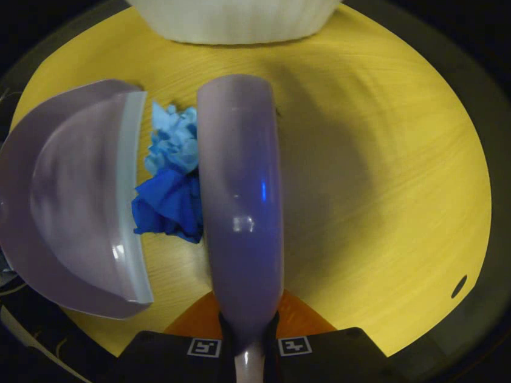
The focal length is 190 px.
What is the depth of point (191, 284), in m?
0.16
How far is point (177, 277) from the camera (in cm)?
16.1
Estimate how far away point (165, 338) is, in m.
0.06
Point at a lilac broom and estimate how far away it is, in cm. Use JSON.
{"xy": [242, 192], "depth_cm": 8.7}
